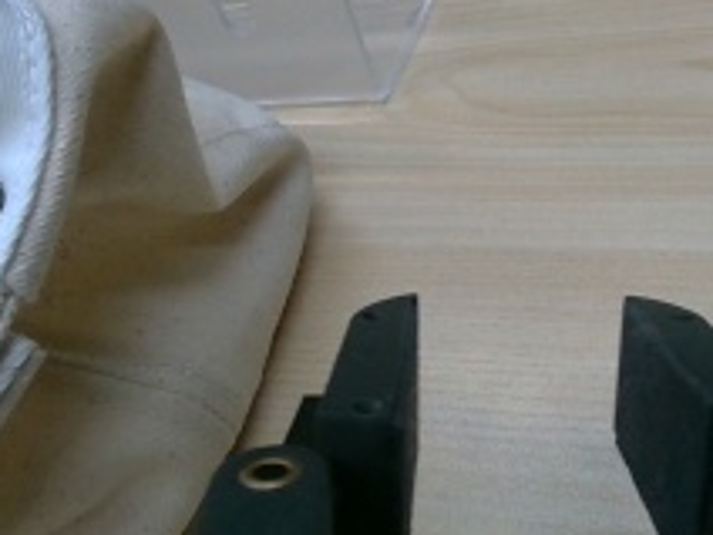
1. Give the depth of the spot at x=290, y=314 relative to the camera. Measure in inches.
roughly 6.9 in
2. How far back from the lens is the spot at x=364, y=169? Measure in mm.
roughly 203 mm
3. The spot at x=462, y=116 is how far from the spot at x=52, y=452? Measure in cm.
roughly 13.6 cm
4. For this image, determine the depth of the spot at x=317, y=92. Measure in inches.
roughly 9.0 in
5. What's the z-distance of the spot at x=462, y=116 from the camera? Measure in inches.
roughly 8.1 in
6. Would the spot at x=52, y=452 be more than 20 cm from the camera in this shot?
no
